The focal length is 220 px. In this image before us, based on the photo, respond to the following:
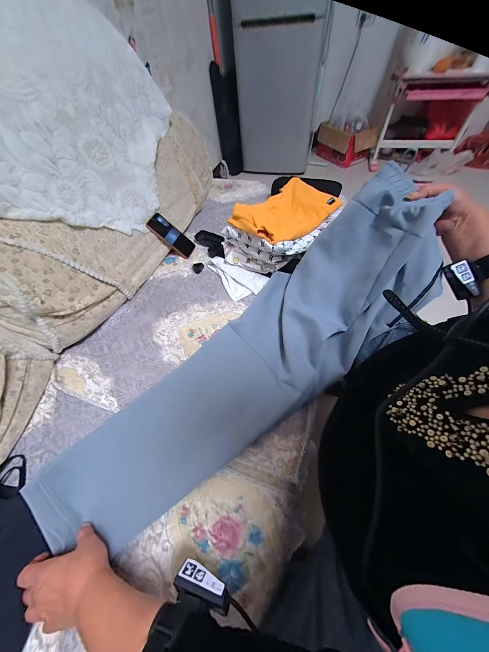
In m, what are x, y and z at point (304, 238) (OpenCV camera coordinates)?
(0.166, -0.242, 0.604)

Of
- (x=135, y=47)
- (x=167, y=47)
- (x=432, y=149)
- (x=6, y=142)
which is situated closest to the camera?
(x=6, y=142)

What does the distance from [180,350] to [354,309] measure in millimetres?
426

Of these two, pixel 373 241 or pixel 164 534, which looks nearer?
pixel 164 534

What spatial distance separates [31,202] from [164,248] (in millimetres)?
320

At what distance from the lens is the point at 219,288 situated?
2.135 feet

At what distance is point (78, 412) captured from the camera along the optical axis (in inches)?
18.68

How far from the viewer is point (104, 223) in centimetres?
56.5

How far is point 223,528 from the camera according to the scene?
0.36 m

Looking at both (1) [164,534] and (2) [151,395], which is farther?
(2) [151,395]

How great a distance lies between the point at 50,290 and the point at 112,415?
0.997 ft

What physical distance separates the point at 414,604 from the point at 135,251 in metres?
0.77

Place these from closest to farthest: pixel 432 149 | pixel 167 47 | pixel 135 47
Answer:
pixel 135 47, pixel 167 47, pixel 432 149

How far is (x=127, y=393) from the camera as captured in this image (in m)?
0.50

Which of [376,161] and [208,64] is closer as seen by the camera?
[208,64]

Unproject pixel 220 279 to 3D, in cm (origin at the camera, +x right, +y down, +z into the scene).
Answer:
(-7.2, -14.0, 66.4)

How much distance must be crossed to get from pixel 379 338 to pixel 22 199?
797 millimetres

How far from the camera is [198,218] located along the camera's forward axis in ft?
2.81

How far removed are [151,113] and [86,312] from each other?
612 mm

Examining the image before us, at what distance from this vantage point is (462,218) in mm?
398

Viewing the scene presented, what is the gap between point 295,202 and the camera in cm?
65.8

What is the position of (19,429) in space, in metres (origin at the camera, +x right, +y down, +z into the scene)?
(-0.462, 0.213, 0.449)

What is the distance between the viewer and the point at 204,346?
21.00 inches
